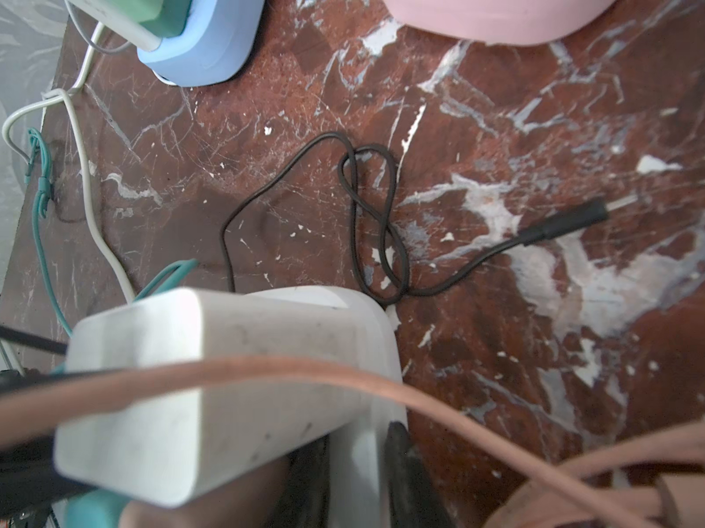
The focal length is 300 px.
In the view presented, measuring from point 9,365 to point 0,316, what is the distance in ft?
0.35

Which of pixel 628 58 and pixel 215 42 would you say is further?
pixel 215 42

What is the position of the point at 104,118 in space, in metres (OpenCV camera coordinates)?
(-0.259, -0.143, 0.315)

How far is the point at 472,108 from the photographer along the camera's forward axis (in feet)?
0.38

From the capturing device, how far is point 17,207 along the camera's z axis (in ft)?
1.61

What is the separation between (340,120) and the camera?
151 millimetres

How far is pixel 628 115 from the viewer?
9.2cm

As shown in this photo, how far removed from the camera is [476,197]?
0.11m

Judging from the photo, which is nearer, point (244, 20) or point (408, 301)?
point (408, 301)

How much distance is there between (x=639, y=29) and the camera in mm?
93

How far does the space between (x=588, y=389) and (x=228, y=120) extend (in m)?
0.23

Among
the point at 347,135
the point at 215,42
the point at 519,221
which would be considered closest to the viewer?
the point at 519,221

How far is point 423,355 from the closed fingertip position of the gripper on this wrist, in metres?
0.04

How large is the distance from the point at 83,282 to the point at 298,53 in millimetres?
293

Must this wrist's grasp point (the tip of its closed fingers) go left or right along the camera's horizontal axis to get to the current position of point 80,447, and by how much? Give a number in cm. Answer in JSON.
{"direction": "left", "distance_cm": 5.6}

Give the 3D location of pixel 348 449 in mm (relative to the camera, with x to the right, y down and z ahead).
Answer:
(-1, 55, 94)

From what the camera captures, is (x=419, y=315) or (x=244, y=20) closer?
(x=419, y=315)

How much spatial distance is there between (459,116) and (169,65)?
0.19 metres

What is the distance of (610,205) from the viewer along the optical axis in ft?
0.30

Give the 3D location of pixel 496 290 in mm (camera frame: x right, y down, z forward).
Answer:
(51, 9, 105)

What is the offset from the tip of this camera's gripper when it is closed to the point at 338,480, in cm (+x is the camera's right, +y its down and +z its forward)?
(-0.4, 1.3, -0.1)

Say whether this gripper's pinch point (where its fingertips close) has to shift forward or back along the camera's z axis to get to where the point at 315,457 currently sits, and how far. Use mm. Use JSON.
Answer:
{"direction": "back", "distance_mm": 18}

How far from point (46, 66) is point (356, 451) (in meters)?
0.71

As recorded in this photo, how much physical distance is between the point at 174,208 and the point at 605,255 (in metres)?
0.25

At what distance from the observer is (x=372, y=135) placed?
0.14m

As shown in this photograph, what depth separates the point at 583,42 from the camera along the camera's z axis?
10.0 cm

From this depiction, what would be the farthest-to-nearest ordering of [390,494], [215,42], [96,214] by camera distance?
1. [96,214]
2. [215,42]
3. [390,494]
